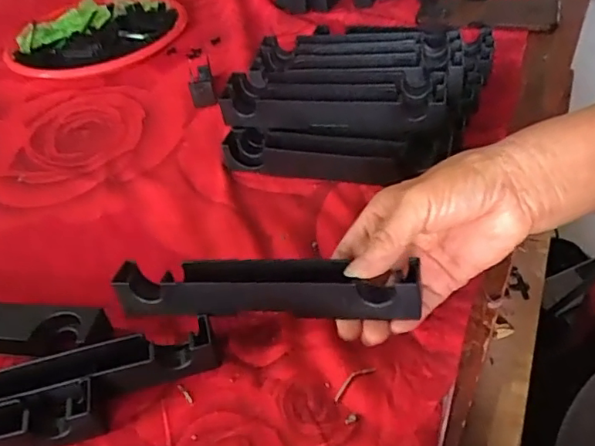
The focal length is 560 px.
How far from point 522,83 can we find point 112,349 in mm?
462

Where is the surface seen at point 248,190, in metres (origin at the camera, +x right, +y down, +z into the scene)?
(-0.043, -0.029, 0.492)

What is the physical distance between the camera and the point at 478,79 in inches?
20.60

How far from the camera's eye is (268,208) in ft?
1.503

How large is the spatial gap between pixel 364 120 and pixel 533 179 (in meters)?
0.178

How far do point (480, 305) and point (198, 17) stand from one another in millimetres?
569

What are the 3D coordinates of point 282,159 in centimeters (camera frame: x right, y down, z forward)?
(-1.3, -5.5, 48.3)

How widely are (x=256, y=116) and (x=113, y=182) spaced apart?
149 millimetres

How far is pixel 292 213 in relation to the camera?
0.457 m

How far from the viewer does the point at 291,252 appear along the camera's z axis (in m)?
0.434

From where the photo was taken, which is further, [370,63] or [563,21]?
[563,21]

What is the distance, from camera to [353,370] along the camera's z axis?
34.8 centimetres

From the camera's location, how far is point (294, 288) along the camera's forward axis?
0.335 m

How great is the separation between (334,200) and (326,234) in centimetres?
3.6

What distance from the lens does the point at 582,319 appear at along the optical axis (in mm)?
442

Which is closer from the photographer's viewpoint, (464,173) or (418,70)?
(464,173)

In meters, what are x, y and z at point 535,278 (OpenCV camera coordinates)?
(0.172, 0.040, 0.399)

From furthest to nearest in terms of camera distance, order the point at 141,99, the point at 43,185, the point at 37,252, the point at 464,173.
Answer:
the point at 141,99
the point at 43,185
the point at 37,252
the point at 464,173

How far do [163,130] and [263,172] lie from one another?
14.2 cm

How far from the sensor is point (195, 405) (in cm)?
34.7

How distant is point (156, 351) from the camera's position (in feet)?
1.187

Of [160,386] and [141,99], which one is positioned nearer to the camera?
[160,386]

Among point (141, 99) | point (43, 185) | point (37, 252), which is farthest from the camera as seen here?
point (141, 99)
